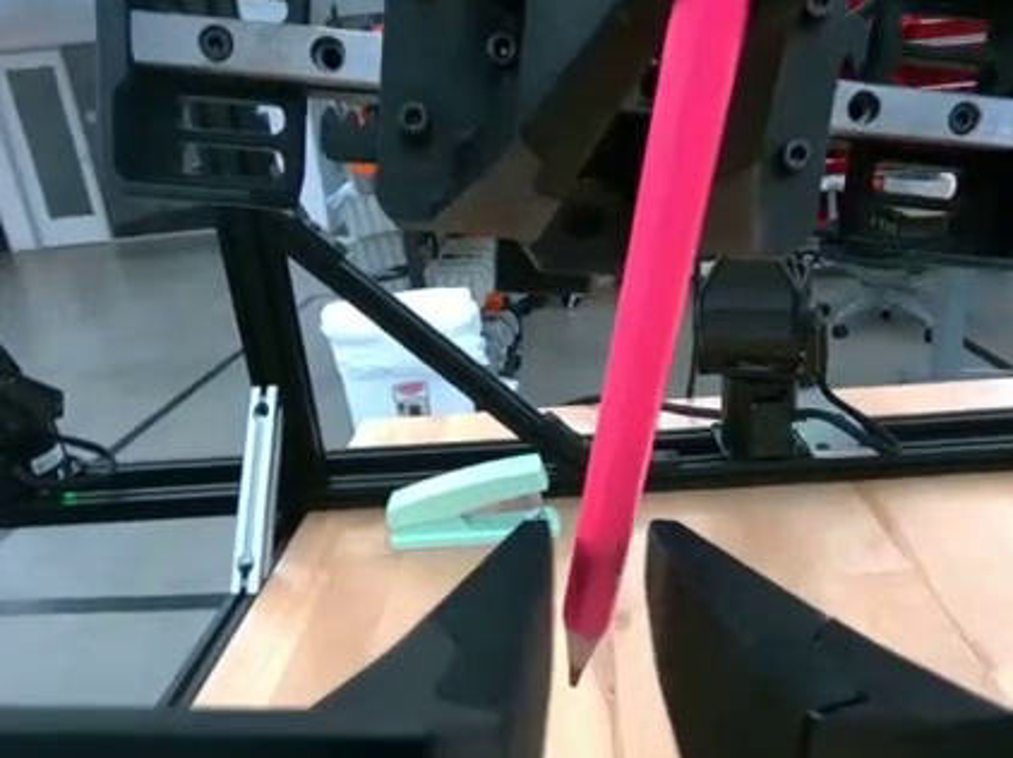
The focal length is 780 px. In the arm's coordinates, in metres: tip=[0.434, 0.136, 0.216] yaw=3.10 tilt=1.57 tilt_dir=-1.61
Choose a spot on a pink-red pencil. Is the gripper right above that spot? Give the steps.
Pink-red pencil: at (706, 25)
Spot straight below the gripper: (597, 548)
Error right in the picture ≈ 0.015 m
Error up in the picture ≈ -0.012 m, after correcting for the viewing angle (in raw pixels, the point is above the landing spot)
Picture right, in the arm's axes = (cos(yaw), sin(yaw)) = (cos(3.10), sin(3.10)) = (-0.999, 0.042)
Picture up, in the arm's axes = (-sin(yaw), cos(yaw)) = (-0.042, -0.999)
Move = error right * picture right + error up * picture up = 0.015 * (-0.999, 0.042) + (-0.012) * (-0.042, -0.999) = (-0.014, 0.013) m
New position = tip + move = (0.434, 0.136) + (-0.014, 0.013) = (0.420, 0.149) m
Length of the move = sqrt((-0.014)^2 + 0.013^2) = 0.019 m
Lined up (within 0.02 m)? 0.019 < 0.02, so yes
